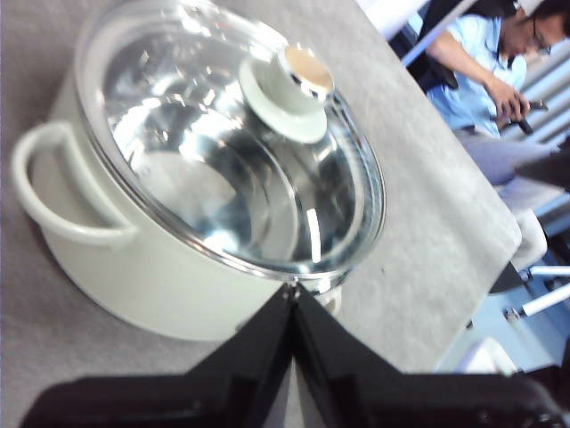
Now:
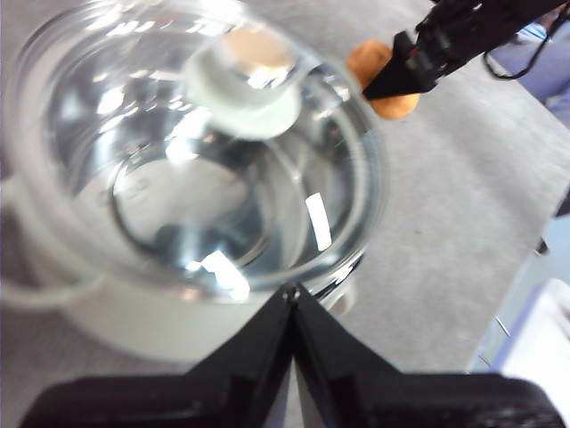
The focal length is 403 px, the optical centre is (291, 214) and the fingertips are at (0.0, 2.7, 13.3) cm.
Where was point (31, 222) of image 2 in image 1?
[75, 159]
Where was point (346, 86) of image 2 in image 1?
[354, 123]
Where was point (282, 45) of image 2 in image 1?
[326, 68]
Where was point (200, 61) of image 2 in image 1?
[252, 68]
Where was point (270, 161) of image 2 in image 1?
[270, 175]
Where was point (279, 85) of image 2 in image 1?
[322, 100]
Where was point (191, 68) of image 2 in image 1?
[244, 70]
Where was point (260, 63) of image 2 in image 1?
[305, 77]
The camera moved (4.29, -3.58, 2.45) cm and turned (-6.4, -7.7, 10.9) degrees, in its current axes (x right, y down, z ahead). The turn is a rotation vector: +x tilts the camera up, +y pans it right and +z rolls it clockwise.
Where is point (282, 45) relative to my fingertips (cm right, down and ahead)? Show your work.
In image 1: (326, 68)
Lens distortion: small
With the camera's turn undone = (326, 68) rotated by (6.4, 7.7, -10.9) degrees = (349, 2)
Shift in x = 349 - 282 = 67 px
Pixels from centre = 349 - 291 = 58 px
Depth = (focal length * move right - pixels from centre * move ahead) / shift = (403 * 4.29 - 58 * 2.45) / 67 = (1728.87 - 142.1) / 67 = 1586.77 / 67 = 23.7 cm
Right of the camera = (x - centre x) * depth / focal length = (282 - 291) * 23.7 / 403 = -0.5 cm
Down from the camera = (y - centre y) * depth / focal length = (45 - 214) * 23.7 / 403 = -9.9 cm
Offset = (right, down, depth) - fingertips = (-0.5, -9.9, 23.7) - (0.0, 2.7, 13.3) = (-0.5, -12.6, 10.4) cm
Between the fingers? no
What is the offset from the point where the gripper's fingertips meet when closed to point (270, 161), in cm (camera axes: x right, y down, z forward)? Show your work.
In image 1: (270, 175)
Lens distortion: small
With the camera's turn undone = (270, 175) rotated by (6.4, 7.7, -10.9) degrees = (313, 129)
Shift in x = 313 - 270 = 43 px
Pixels from centre = 313 - 291 = 22 px
Depth = (focal length * move right - pixels from centre * move ahead) / shift = (403 * 4.29 - 22 * 2.45) / 43 = (1728.87 - 53.9) / 43 = 1674.97 / 43 = 39.0 cm
Right of the camera = (x - centre x) * depth / focal length = (270 - 291) * 39.0 / 403 = -2.0 cm
Down from the camera = (y - centre y) * depth / focal length = (161 - 214) * 39.0 / 403 = -5.1 cm
Offset = (right, down, depth) - fingertips = (-2.0, -5.1, 39.0) - (0.0, 2.7, 13.3) = (-2.0, -7.8, 25.7) cm
Between the fingers? no
